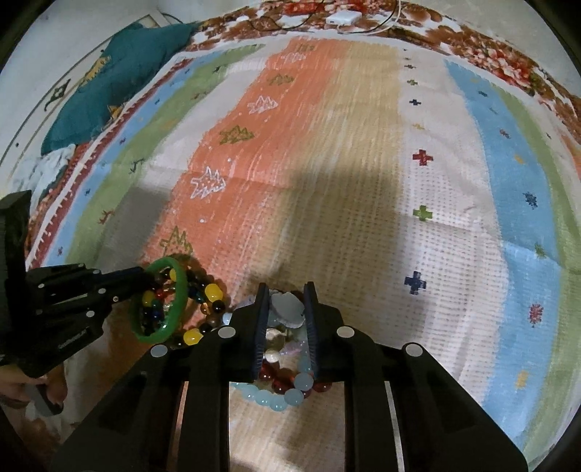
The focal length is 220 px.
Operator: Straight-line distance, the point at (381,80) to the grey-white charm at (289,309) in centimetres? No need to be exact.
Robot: 31 cm
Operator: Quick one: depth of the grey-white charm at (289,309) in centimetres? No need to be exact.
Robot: 12 cm
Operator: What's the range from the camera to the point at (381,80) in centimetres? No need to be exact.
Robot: 23 cm
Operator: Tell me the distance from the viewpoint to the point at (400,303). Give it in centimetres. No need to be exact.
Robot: 13 cm
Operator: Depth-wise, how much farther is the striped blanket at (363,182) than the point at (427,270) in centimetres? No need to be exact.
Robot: 4 cm
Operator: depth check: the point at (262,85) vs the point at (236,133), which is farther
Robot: the point at (262,85)
